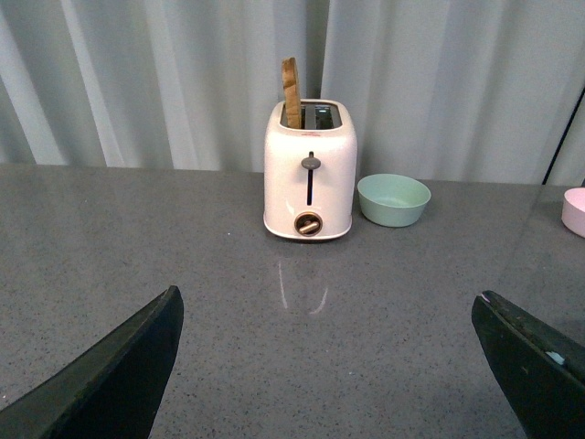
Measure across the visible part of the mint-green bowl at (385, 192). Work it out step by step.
Actual size: about 11.6 cm
Opposite edges: (359, 200), (428, 200)
Apparent size = 428 - 359 = 69 px
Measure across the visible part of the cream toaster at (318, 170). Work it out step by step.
Actual size: about 12.3 cm
Opposite edges: (264, 167), (354, 172)
Apparent size = sqrt((354 - 264)^2 + (172 - 167)^2) = 90 px
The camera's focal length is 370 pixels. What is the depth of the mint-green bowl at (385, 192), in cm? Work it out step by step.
Depth = focal length * actual size / apparent size = 370 * 11.6 / 69 = 62.2 cm
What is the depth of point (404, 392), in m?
0.342
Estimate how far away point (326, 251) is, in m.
0.538
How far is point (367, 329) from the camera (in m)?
0.409
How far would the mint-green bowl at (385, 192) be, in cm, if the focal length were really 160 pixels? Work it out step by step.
Depth = focal length * actual size / apparent size = 160 * 11.6 / 69 = 26.9 cm
